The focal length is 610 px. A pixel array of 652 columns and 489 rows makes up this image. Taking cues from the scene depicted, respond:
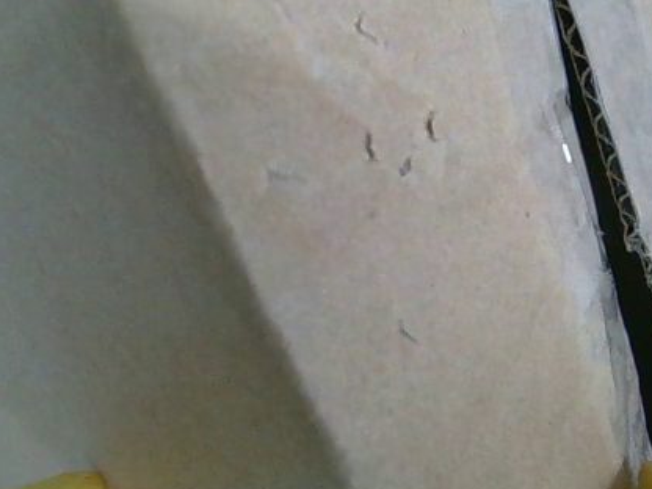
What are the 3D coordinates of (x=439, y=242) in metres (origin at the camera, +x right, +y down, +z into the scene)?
(0.012, 0.000, 0.063)

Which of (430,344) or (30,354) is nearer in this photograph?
(430,344)

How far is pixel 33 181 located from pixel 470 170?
0.154 feet

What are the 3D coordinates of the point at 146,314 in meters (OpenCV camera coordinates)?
(-0.018, 0.007, 0.064)

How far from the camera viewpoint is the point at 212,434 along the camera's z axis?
6.6 centimetres

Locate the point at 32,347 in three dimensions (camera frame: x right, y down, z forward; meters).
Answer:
(-0.042, 0.015, 0.088)

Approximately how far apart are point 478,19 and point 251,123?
0.115ft

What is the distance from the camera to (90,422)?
0.284 ft

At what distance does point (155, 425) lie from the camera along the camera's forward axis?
7.4 centimetres

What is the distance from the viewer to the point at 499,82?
0.239 ft

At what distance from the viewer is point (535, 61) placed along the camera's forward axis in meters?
0.078

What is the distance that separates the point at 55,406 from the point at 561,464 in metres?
0.073

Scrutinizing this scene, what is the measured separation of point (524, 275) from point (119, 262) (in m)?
0.046

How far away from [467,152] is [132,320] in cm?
4.1

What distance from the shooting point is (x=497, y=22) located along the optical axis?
0.074 metres

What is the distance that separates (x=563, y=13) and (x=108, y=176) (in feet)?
0.214

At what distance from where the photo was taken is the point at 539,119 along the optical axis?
78 mm

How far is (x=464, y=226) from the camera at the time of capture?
0.217 ft

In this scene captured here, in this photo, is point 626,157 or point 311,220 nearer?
point 311,220

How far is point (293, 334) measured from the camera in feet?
0.171
